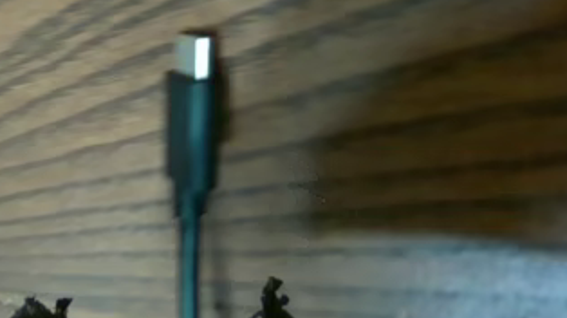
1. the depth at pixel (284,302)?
Looks like 12.4 cm.
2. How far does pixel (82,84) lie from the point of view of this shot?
Roughly 12.1 cm.
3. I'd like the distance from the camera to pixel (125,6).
Around 10.6 cm.
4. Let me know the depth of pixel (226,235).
It's roughly 12.3 cm from the lens.
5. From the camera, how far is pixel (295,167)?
Approximately 10.7 cm.
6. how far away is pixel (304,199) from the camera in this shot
Approximately 10.9 cm.
